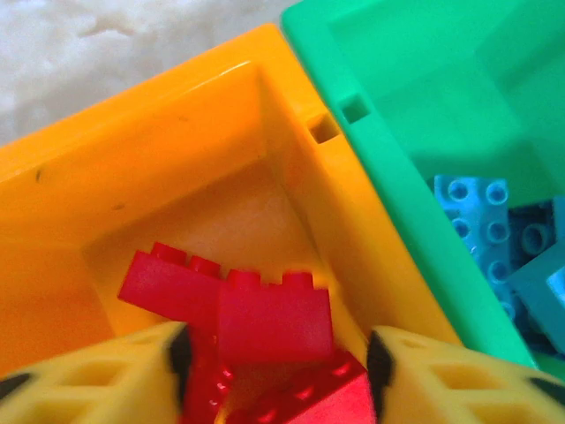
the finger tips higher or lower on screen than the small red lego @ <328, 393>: higher
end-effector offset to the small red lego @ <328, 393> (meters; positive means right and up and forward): 0.018, -0.040, 0.014
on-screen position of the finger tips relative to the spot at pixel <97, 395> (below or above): above
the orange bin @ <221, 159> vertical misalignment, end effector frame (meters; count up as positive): 0.029
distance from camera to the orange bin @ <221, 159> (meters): 0.145
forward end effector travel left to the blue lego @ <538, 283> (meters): 0.025
